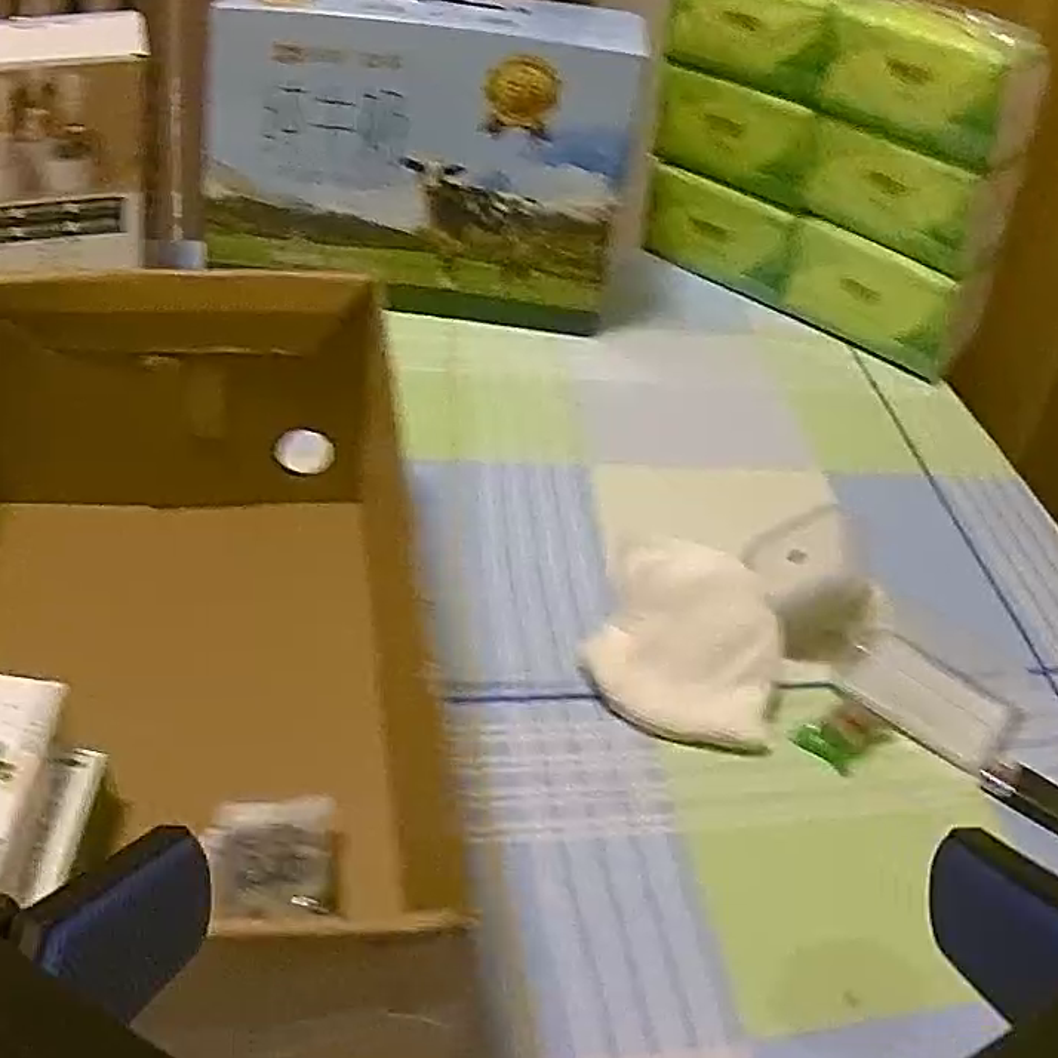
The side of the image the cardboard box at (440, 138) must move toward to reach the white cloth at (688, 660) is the right.
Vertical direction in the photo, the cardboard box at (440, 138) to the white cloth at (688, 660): down.
